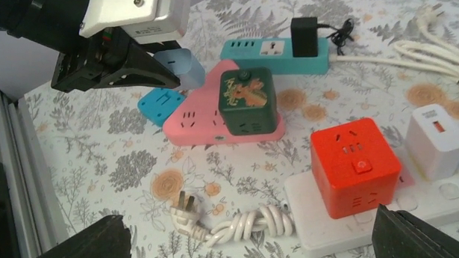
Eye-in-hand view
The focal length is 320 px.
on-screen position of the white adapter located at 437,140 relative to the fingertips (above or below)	Above.
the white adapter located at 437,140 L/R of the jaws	Right.
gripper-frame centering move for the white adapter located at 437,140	15.2 cm to the right; 6.3 cm down.
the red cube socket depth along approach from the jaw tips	14.7 cm.
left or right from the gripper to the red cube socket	Right.
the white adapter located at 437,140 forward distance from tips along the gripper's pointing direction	16.9 cm.
